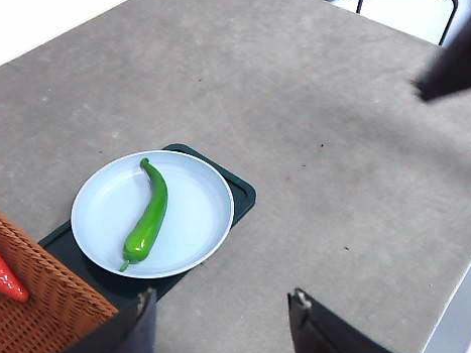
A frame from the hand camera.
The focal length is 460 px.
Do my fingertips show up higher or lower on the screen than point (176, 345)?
In the frame, the fingertips appear higher than point (176, 345).
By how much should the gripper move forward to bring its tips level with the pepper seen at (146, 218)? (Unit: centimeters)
It's 41.6 cm.
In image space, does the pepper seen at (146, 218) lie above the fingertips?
Yes.
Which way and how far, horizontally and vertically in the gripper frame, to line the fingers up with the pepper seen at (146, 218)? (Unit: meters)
Go 0.097 m left and 0.134 m down.
